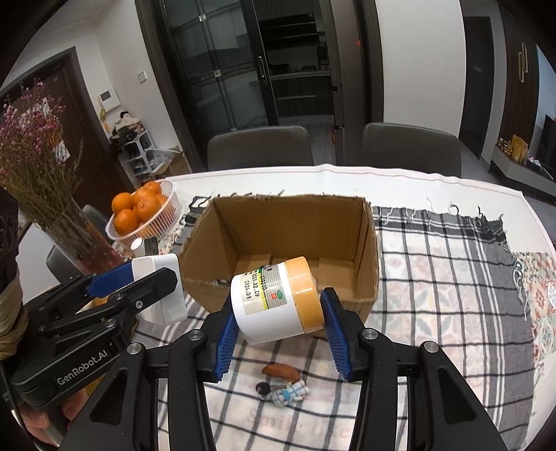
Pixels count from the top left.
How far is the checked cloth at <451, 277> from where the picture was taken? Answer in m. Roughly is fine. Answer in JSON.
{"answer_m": 0.31}

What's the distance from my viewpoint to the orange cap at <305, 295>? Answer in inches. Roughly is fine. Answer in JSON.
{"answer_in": 4}

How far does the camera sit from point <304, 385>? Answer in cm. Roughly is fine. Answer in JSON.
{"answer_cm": 25}

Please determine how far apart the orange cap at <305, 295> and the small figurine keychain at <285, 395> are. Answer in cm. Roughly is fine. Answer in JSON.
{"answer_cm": 23}

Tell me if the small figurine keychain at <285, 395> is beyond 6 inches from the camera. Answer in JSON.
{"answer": true}

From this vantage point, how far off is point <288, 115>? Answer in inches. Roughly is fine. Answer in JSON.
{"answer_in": 117}

